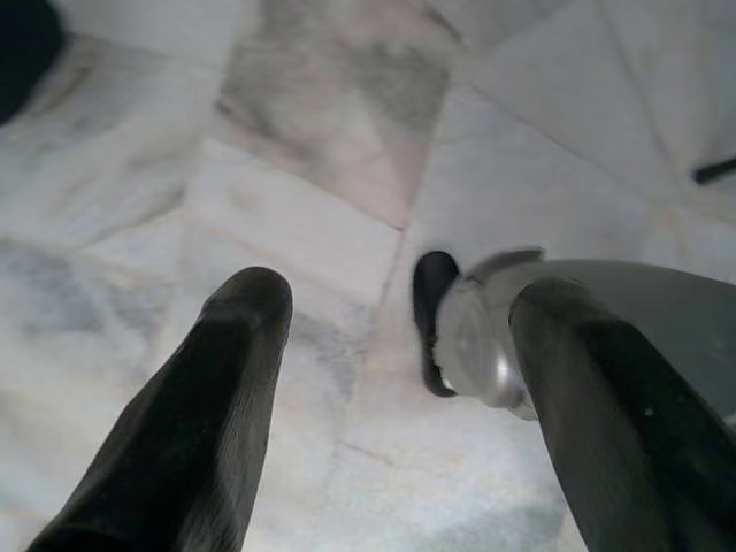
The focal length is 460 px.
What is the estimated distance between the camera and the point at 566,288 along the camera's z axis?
0.309 ft

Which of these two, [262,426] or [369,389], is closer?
[262,426]

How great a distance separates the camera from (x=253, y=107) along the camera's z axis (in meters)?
0.634

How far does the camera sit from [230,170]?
0.632 metres

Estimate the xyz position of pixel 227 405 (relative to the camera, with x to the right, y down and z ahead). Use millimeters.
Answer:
(-18, 16, 61)

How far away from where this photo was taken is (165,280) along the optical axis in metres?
0.629

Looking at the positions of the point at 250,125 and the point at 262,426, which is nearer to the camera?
the point at 262,426

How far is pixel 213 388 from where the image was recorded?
0.062 meters

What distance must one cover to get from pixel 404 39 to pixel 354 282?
341 mm

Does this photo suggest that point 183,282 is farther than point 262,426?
Yes

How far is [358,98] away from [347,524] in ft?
1.887

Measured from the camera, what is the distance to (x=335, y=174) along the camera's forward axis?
0.628 m

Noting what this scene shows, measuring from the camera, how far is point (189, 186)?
2.078 feet

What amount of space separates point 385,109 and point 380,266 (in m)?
0.213

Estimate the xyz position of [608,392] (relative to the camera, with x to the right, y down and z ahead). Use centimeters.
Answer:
(3.5, 1.6, 6.6)

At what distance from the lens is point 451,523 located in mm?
621

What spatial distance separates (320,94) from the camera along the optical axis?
631 mm

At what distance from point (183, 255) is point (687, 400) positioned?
64.0cm

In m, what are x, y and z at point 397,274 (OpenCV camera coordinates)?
(0.042, -0.007, 0.626)

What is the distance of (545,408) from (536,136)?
0.621 meters

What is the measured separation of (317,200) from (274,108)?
141mm
